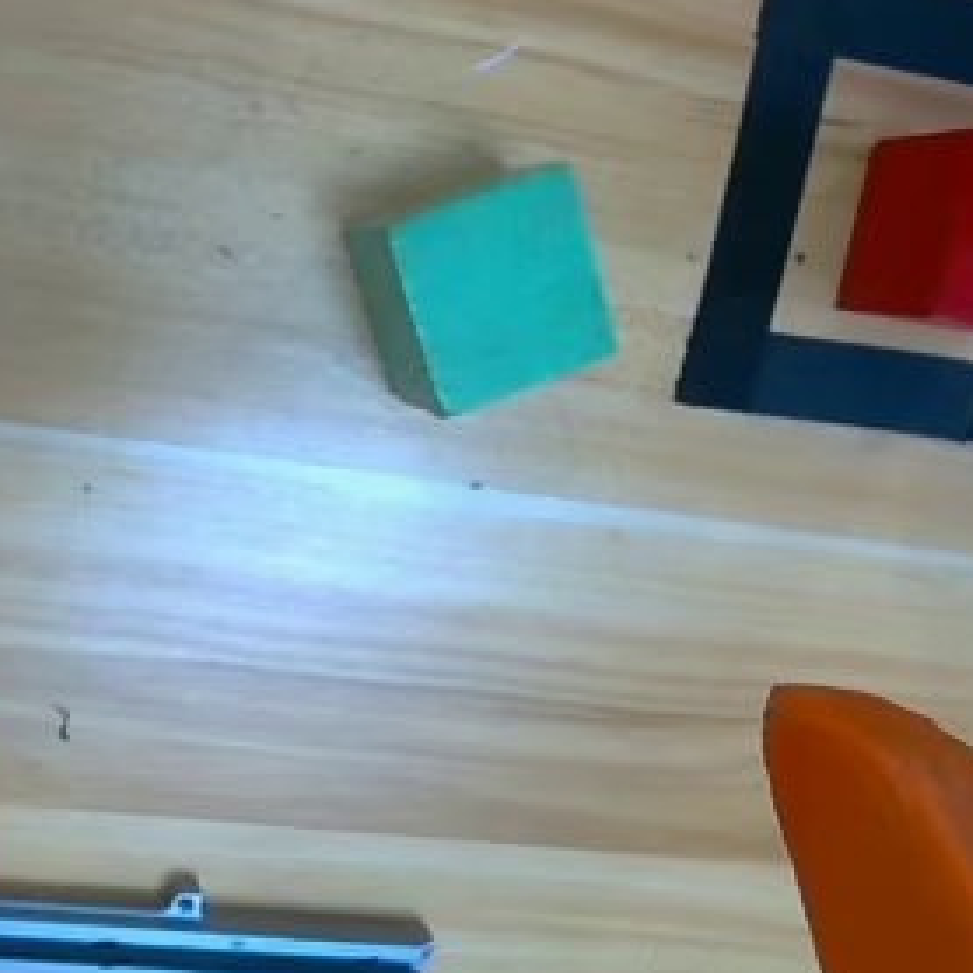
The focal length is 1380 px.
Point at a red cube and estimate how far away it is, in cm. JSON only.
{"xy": [950, 222], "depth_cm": 28.8}
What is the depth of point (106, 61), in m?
0.289
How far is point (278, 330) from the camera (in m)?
0.312
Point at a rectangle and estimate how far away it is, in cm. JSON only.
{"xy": [750, 211], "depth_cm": 32.3}
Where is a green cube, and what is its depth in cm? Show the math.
Position in the image: (488, 288)
Opposite edges: (453, 193), (518, 389)
Size in pixels = sqrt((518 - 453)^2 + (389 - 193)^2) = 206 px
Physical size: about 4.1 cm
Distance = focal length * physical size / size in pixels = 1380 * 4.1 / 206 = 27.5 cm
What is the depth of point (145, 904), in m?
0.349
